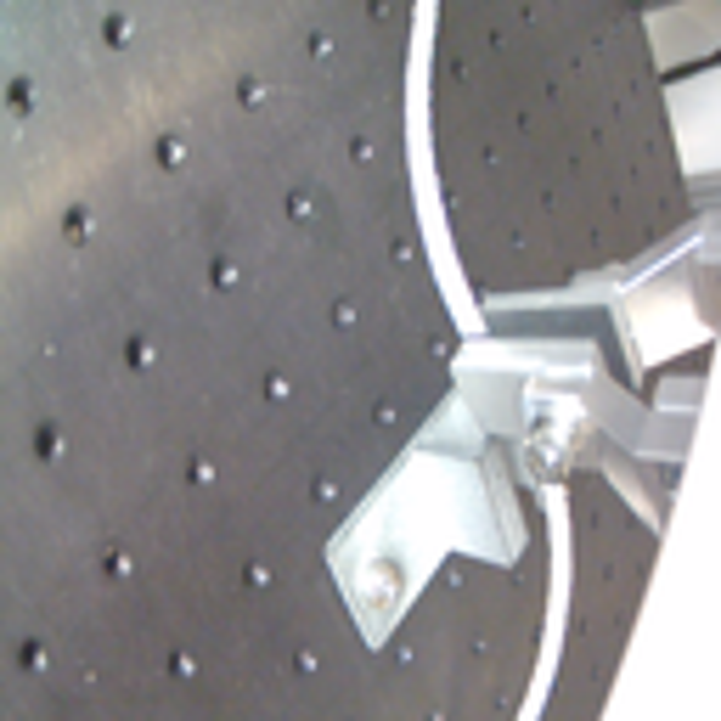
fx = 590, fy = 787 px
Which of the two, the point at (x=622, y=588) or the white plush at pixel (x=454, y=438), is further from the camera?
Can't see any white plush.
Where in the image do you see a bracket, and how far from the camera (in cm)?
(x=436, y=504), 16.6 centimeters
